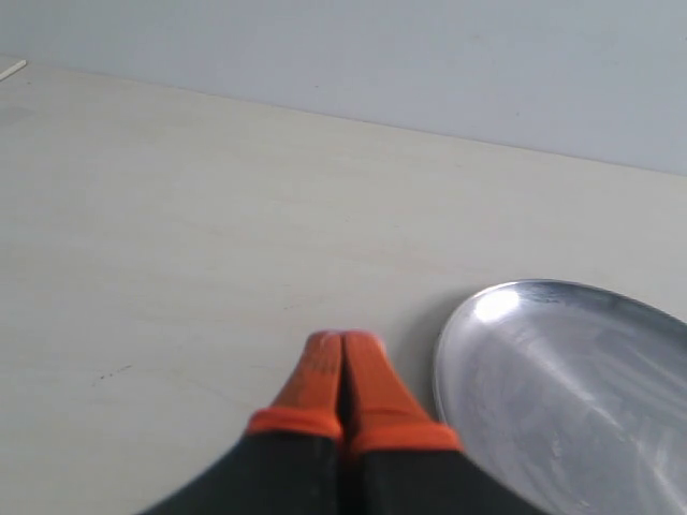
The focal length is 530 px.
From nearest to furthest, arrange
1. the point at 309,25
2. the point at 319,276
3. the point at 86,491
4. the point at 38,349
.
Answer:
the point at 86,491 → the point at 38,349 → the point at 319,276 → the point at 309,25

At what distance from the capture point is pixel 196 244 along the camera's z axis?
0.422 m

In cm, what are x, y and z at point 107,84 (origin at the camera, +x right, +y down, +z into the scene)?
(-27.9, -17.9, 63.7)

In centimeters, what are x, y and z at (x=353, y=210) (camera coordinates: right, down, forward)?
(1.2, -2.2, 50.2)

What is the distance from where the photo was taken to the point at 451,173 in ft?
1.959

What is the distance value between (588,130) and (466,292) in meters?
0.364

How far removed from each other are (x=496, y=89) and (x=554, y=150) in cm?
11.9

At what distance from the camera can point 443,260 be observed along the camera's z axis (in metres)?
0.460

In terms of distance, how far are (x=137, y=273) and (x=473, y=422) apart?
252mm

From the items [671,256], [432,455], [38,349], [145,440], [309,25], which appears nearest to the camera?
[432,455]

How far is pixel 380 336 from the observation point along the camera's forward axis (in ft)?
1.223

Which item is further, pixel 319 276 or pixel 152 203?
pixel 152 203

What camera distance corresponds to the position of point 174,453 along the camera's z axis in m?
0.281

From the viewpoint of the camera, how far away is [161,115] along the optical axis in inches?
23.40

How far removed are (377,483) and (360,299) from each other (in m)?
0.336

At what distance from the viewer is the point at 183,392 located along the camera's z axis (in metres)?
0.311

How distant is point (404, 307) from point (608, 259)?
0.759 ft

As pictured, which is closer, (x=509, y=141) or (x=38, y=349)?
(x=38, y=349)

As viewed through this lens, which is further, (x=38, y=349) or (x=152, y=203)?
(x=152, y=203)

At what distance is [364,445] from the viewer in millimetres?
79

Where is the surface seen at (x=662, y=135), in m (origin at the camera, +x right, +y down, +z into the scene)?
(0.403, -0.123, 0.670)

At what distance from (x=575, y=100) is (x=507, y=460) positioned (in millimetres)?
487

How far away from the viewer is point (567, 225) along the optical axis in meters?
0.543
